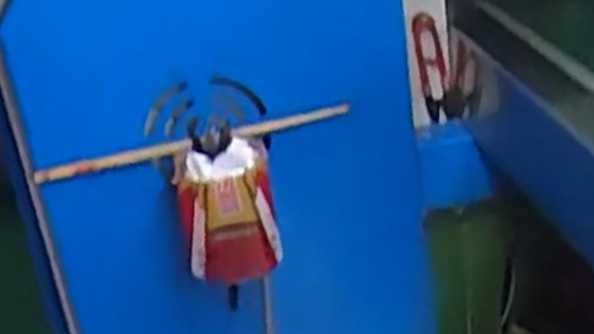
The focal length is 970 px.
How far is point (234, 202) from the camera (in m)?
0.660
